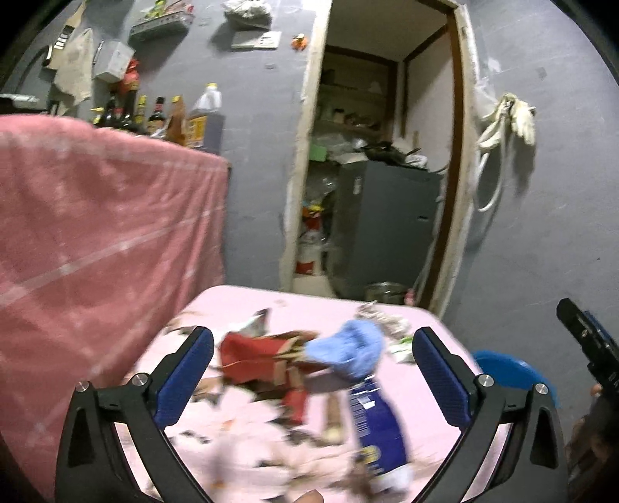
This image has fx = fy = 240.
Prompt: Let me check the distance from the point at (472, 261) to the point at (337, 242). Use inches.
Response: 34.1 inches

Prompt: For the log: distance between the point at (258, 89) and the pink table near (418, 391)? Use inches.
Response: 35.4 inches

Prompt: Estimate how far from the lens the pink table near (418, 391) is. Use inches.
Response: 9.1 inches

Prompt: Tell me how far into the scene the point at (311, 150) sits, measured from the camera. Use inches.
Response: 69.9 inches

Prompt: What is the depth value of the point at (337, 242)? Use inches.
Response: 61.2 inches

